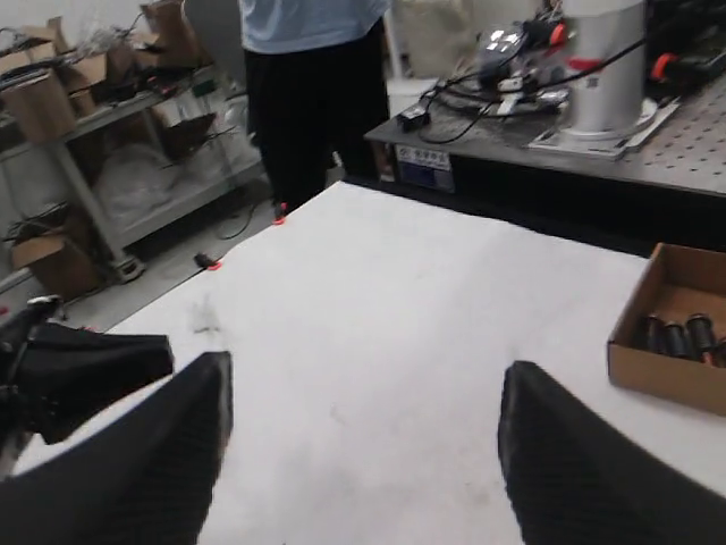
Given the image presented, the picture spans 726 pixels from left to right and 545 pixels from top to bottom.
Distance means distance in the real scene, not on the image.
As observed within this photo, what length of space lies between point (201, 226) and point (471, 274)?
6.717ft

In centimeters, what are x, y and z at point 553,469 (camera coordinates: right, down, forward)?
(3.1, 3.8, 9.6)

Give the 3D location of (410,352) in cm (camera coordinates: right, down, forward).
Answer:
(4.0, 10.7, 56.5)

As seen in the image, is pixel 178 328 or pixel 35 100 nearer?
pixel 178 328

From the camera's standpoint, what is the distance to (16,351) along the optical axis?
287 millimetres

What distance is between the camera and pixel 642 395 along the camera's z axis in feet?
1.484

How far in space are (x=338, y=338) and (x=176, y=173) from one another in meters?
2.079

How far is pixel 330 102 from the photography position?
1.263m

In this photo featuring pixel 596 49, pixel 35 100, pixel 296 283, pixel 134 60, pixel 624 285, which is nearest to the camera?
pixel 624 285

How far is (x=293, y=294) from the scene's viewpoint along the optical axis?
0.705 meters

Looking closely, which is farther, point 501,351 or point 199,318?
point 199,318

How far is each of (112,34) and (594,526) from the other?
2.496 metres

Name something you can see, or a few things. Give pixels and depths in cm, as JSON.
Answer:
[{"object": "box", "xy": [658, 382], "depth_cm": 43.7}]

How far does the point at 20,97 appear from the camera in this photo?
1839mm

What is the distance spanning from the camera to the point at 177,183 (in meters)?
2.476

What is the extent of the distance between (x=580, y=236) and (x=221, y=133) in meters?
2.255

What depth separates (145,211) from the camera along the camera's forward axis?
2369 millimetres

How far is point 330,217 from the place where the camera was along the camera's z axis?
834 mm
